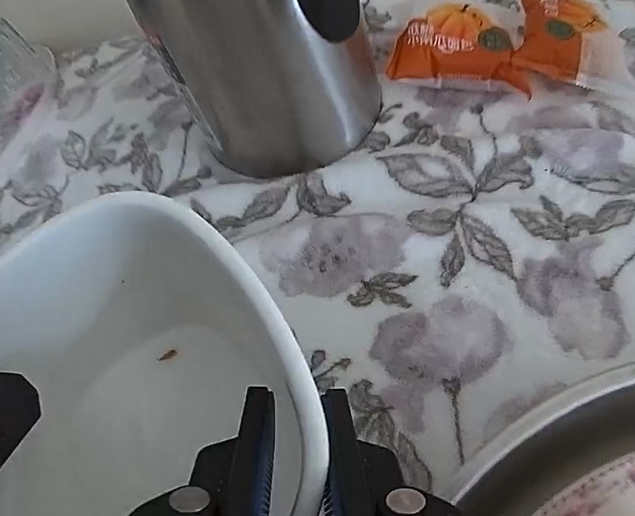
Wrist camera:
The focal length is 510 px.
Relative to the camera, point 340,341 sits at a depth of 25.4 cm.
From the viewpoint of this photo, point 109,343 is 16.1 cm away.
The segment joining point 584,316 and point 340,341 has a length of 12.6 cm.
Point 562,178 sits 26.6 cm from the camera.
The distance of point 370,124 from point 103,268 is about 22.0 cm.
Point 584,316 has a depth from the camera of 22.9 cm.
